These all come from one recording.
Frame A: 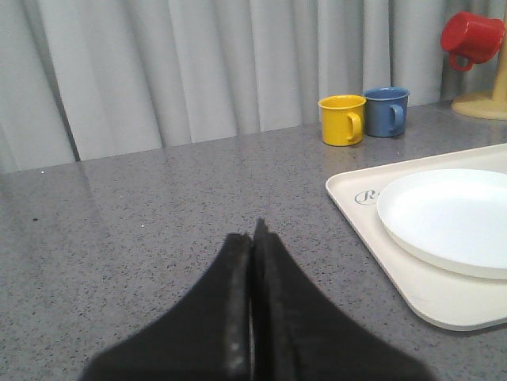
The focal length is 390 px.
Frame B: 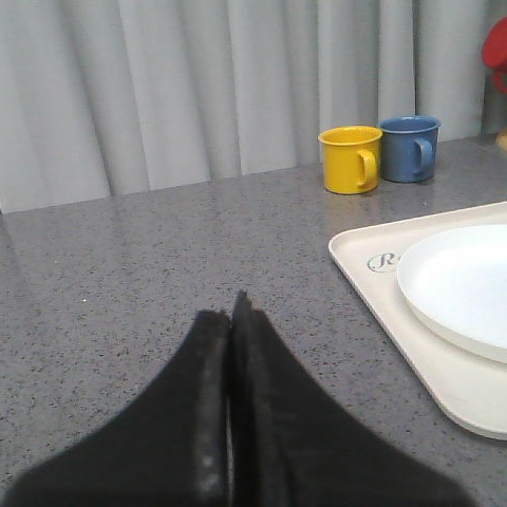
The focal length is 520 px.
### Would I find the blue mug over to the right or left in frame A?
Right

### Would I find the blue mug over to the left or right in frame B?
Right

